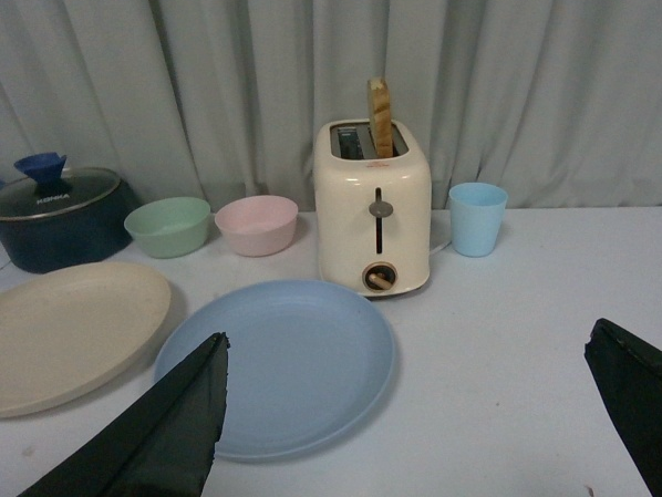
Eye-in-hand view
The left/right displacement of the blue plate near column 277, row 364 relative to the tool tip is 0.086 meters left.
Looking down the gripper's axis, the fingertips are behind the blue plate near column 277, row 364 by 0.239 meters.
